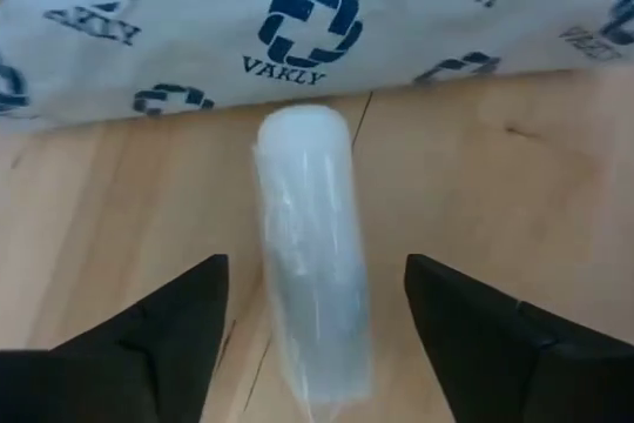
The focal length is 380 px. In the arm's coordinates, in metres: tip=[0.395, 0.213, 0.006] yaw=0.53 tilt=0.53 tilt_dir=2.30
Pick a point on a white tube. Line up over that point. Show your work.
White tube: pixel (311, 235)
Spot straight below the gripper: (327, 277)
Error right in the image ≈ -0.004 m
Error up in the image ≈ 0.011 m
Image right, in the arm's axes = (cos(yaw), sin(yaw)) = (cos(0.53), sin(0.53)) = (0.863, 0.506)
Image up, in the arm's axes = (-sin(yaw), cos(yaw)) = (-0.506, 0.863)
Move = error right · image right + error up · image up = -0.004 · (0.863, 0.506) + 0.011 · (-0.506, 0.863) = (-0.009, 0.007) m
Target = tip + move = (0.395, 0.213) + (-0.009, 0.007) = (0.386, 0.220) m
Distance to move = √((-0.009)² + 0.007²) = 0.011 m
Already lined up (within 0.02 m)? 0.011 < 0.02, so yes
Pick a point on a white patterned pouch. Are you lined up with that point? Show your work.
White patterned pouch: pixel (268, 47)
Spot straight below the gripper: (327, 277)
Error right in the image ≈ -0.013 m
Error up in the image ≈ 0.055 m
Image right, in the arm's axes = (cos(yaw), sin(yaw)) = (cos(0.53), sin(0.53)) = (0.863, 0.506)
Image up, in the arm's axes = (-sin(yaw), cos(yaw)) = (-0.506, 0.863)
Move = error right · image right + error up · image up = -0.013 · (0.863, 0.506) + 0.055 · (-0.506, 0.863) = (-0.039, 0.041) m
Target = tip + move = (0.395, 0.213) + (-0.039, 0.041) = (0.356, 0.254) m
Distance to move = √((-0.039)² + 0.041²) = 0.057 m
Lined up (within 0.02 m)? 0.057 ≥ 0.02, so no
